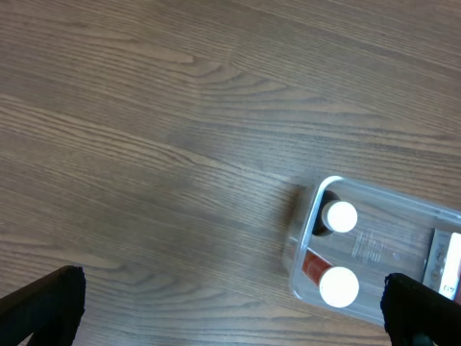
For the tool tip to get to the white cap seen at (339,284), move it 92 mm right, 129 mm down and 126 mm forward.
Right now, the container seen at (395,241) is 392 mm from the gripper tips.
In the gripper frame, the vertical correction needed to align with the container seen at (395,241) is 192 mm down.
